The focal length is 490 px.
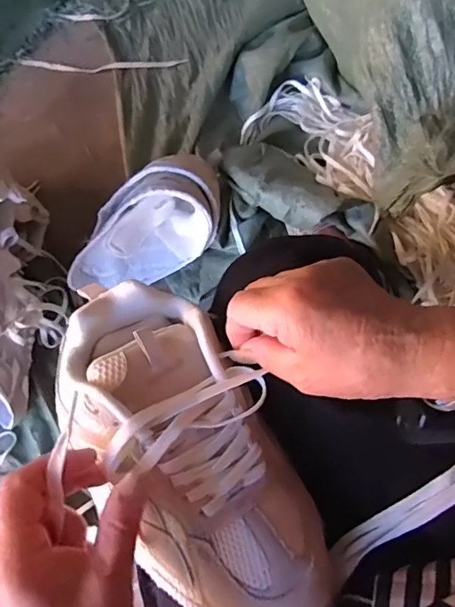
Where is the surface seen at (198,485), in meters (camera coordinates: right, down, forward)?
(-0.018, 0.111, 0.303)

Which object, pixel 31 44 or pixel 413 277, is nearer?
pixel 413 277

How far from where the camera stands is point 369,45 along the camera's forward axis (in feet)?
1.771

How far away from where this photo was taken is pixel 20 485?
262 mm

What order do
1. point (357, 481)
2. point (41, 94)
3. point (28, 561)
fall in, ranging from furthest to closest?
1. point (41, 94)
2. point (357, 481)
3. point (28, 561)

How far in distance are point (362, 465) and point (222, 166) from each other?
55.2cm

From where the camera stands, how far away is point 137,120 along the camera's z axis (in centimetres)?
87.7

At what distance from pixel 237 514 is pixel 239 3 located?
36.99 inches

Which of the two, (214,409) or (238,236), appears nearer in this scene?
(214,409)

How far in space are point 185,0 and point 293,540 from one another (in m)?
0.962

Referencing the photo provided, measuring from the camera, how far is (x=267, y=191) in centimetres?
70.1

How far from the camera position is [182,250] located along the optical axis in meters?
0.799

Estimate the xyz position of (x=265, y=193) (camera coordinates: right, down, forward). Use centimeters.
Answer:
(5.4, -15.8, 70.3)

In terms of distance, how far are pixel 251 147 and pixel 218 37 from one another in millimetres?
298

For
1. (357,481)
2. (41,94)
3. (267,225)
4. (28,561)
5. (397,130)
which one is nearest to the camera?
(28,561)

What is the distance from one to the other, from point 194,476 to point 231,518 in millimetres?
35

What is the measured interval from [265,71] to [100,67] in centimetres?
30.7

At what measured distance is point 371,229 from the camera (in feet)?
2.280

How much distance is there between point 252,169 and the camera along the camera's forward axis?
72.7 centimetres

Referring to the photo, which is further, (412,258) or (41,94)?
(41,94)

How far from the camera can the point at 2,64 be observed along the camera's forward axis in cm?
92.4

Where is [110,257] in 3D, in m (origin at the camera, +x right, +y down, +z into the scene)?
(-0.180, -0.071, 0.765)

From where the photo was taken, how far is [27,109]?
2.947 feet
